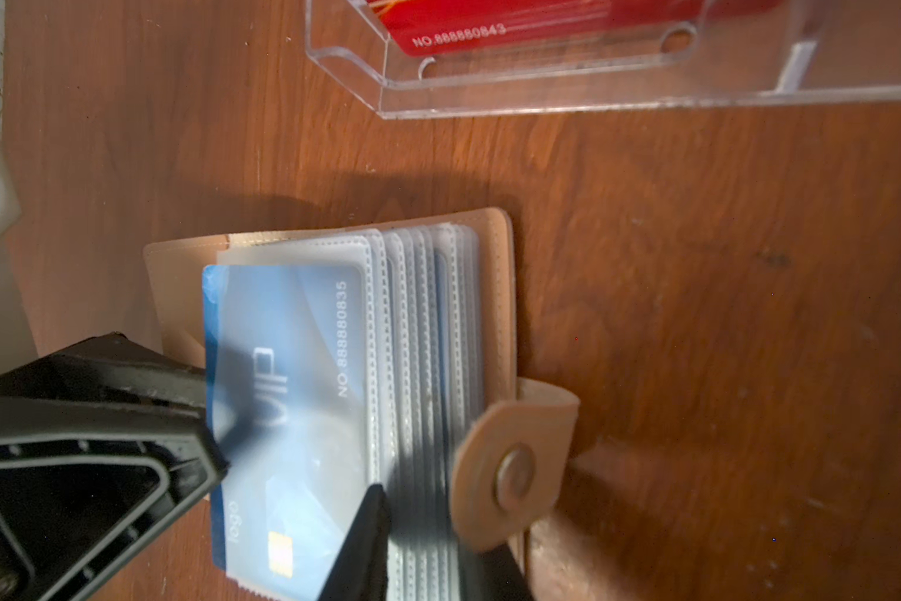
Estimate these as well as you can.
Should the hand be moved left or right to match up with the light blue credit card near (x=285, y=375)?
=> left
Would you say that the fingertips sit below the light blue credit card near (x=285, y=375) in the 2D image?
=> yes
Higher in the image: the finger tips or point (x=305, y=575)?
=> the finger tips
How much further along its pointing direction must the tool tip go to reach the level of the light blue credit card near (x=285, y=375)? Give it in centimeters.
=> 2.2 cm
